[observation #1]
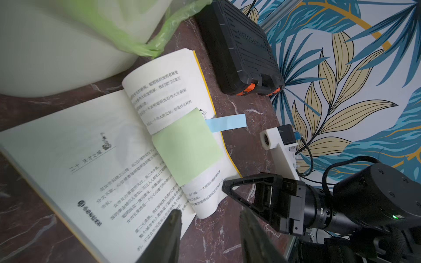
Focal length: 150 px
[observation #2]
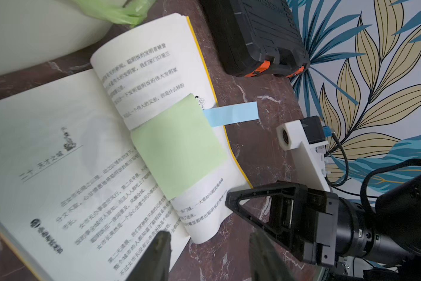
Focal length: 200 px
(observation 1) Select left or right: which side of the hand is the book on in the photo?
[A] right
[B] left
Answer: [B] left
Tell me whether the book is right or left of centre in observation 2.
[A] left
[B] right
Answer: [A] left
